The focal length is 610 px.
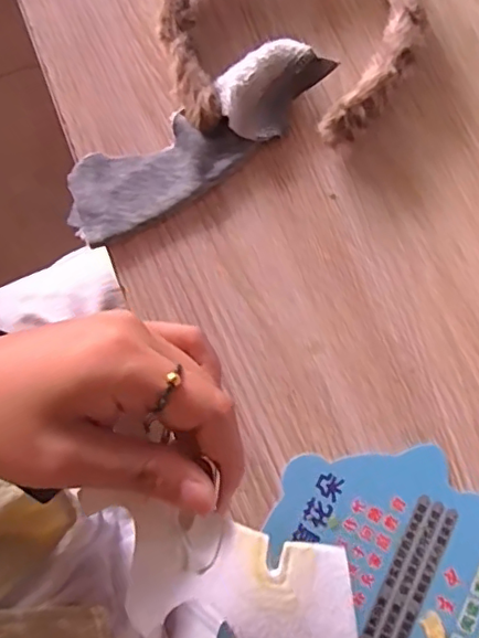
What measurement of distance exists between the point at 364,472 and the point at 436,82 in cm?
23.1

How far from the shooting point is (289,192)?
35.2cm

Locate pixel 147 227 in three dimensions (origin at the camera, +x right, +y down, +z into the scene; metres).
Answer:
(-0.052, -0.051, 0.340)

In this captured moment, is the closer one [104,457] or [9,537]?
[104,457]

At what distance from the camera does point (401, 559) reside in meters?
0.32

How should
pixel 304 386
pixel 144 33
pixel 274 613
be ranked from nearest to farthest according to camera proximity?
1. pixel 274 613
2. pixel 304 386
3. pixel 144 33

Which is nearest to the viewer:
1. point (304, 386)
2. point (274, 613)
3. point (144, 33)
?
point (274, 613)

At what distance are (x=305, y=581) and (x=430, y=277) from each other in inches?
8.07

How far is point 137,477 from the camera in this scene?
206mm

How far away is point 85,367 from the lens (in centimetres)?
20.0

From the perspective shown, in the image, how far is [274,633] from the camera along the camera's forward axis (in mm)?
201

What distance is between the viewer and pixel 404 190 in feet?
1.18

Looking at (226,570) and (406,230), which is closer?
(226,570)

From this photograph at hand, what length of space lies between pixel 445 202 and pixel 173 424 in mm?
231

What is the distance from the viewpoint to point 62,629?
38.0 cm

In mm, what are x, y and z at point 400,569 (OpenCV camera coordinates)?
(81, 126, 318)

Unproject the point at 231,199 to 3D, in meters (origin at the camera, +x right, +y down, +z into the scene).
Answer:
(-0.005, -0.068, 0.348)

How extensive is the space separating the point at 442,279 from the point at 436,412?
0.07m

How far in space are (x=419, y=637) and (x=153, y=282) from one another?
22.5 centimetres

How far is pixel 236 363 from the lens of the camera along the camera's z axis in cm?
33.4

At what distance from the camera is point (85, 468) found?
0.20 m

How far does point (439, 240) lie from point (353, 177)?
60 millimetres
